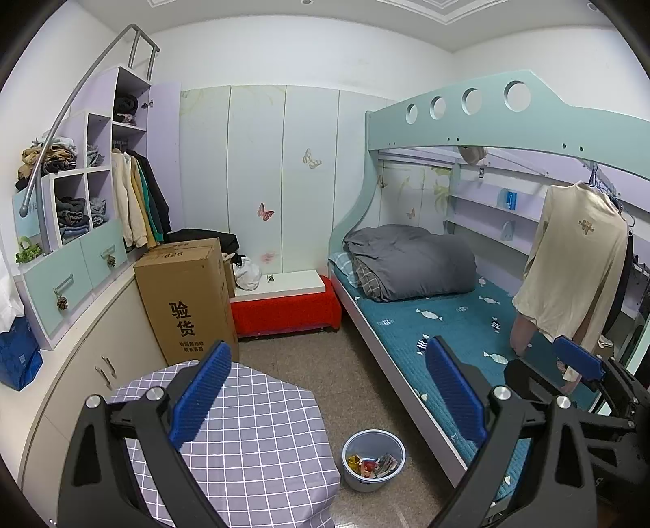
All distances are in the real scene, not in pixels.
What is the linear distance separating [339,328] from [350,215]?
35.24 inches

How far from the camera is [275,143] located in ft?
5.21

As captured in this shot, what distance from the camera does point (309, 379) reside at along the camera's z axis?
1.46 meters

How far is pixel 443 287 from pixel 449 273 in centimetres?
9.8

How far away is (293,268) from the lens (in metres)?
2.00

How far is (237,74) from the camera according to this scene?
1.30 metres

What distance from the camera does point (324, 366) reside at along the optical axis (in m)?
1.57

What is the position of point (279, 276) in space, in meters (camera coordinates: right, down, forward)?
(-0.364, 0.043, 1.912)

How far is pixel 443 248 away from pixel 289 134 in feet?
4.39

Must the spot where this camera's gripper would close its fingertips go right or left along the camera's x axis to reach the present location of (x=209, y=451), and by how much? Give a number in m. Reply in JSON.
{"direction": "left", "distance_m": 0.245}

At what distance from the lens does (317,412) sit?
50.5cm

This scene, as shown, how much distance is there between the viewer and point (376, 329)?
127.7 cm

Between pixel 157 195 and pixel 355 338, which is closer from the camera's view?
pixel 157 195

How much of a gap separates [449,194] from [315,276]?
1.47 m

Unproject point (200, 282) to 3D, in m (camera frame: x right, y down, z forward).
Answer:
(-0.616, 0.055, 1.110)

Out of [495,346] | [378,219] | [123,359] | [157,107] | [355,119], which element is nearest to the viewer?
[123,359]

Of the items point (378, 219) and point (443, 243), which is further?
point (378, 219)

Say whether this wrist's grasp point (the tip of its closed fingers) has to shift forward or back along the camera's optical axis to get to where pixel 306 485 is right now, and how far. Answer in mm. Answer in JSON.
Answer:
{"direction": "forward", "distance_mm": 206}

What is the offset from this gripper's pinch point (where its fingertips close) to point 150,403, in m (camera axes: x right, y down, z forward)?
(-0.061, 0.011, -0.069)

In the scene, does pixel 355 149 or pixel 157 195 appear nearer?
pixel 157 195

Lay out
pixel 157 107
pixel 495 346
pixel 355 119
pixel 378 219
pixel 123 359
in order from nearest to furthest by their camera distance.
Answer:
pixel 123 359, pixel 495 346, pixel 157 107, pixel 355 119, pixel 378 219

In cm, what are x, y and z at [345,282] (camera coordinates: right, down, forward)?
(12.9, 7.6, 176.4)

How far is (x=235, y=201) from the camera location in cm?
167.5

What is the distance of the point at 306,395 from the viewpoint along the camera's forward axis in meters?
0.56

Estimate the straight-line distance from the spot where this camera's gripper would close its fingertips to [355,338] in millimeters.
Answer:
1776

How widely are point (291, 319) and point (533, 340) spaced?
159.8 centimetres

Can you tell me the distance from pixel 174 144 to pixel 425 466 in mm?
2417
